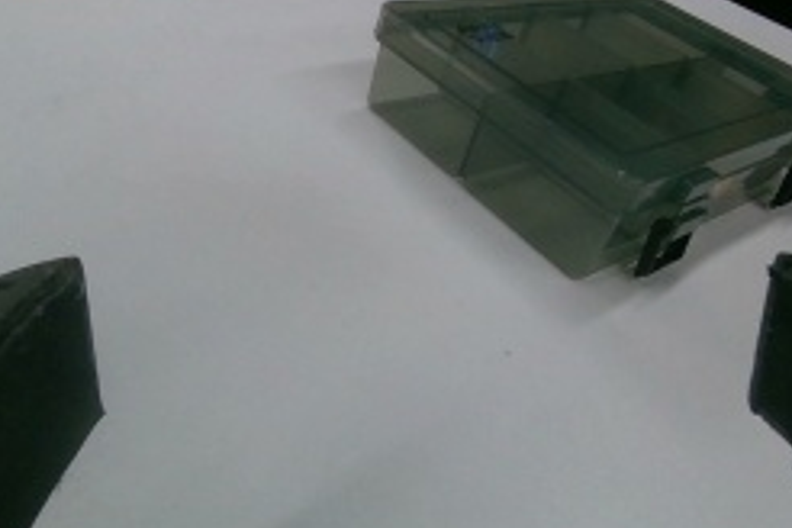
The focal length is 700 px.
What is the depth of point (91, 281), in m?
0.197
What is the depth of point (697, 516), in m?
0.182
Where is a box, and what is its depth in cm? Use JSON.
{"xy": [610, 123], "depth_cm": 25.6}
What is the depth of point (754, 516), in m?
0.187
